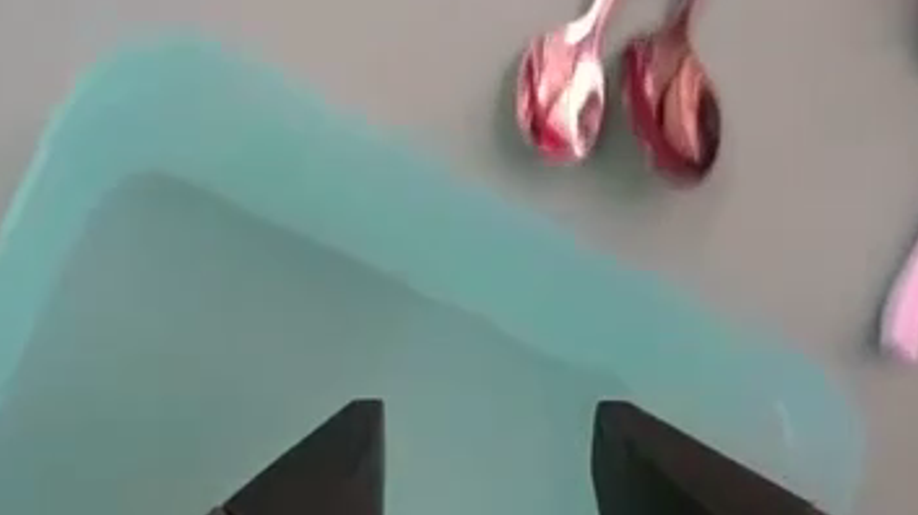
- the pale teal tray at pixel (45, 308) left/right of gripper: Left
- TCP to the pale teal tray at pixel (45, 308) along tool axis: 7.7 centimetres
